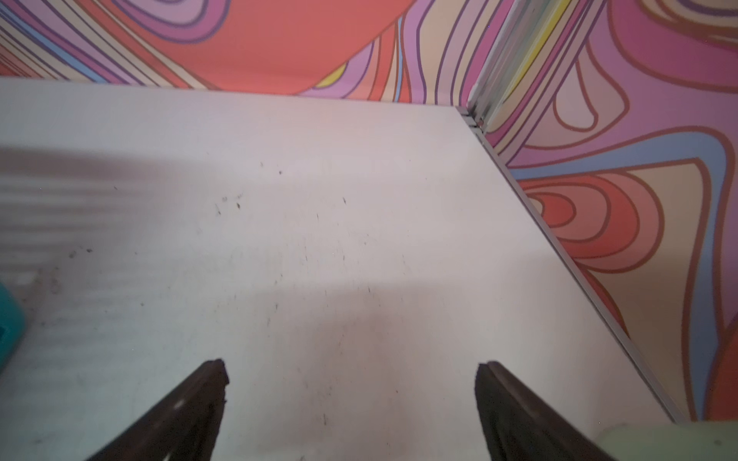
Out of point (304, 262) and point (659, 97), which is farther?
point (659, 97)

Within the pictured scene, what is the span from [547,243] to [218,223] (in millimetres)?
313

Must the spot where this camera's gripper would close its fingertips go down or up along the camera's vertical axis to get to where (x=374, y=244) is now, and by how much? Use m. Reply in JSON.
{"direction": "up", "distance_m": 0.039}

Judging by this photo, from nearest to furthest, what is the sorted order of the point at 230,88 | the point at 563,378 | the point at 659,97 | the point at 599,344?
1. the point at 563,378
2. the point at 599,344
3. the point at 659,97
4. the point at 230,88

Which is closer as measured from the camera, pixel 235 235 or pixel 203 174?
pixel 235 235

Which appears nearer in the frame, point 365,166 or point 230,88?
point 365,166

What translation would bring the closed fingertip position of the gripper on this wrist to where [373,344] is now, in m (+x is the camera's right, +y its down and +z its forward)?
(0.010, 0.023, 0.084)

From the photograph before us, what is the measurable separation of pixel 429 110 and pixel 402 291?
286 mm

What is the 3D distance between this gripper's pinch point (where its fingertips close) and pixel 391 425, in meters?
0.09

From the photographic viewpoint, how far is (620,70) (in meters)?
0.26

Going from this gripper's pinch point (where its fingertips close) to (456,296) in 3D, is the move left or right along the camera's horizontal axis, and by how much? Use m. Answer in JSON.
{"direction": "right", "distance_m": 0.079}

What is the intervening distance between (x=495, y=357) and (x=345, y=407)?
11.3cm

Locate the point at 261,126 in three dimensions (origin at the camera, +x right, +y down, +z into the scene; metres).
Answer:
(-0.111, -0.112, 0.297)

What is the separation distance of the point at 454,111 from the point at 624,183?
0.733 ft

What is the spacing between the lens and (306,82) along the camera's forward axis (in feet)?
1.25

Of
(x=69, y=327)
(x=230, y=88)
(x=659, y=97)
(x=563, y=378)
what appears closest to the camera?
(x=69, y=327)

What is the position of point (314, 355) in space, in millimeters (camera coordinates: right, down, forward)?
(-29, 76, 168)

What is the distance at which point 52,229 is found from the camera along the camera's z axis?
184 millimetres

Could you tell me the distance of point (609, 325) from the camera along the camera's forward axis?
0.23 metres

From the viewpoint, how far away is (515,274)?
0.24 meters

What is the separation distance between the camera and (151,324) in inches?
6.38

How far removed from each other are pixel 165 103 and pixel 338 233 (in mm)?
248

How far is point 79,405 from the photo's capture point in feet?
0.44

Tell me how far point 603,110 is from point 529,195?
0.380ft

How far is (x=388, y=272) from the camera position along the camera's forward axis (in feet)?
0.70

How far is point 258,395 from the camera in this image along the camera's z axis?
0.15 m

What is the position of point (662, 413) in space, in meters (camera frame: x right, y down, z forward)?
(0.219, 0.123, 0.185)
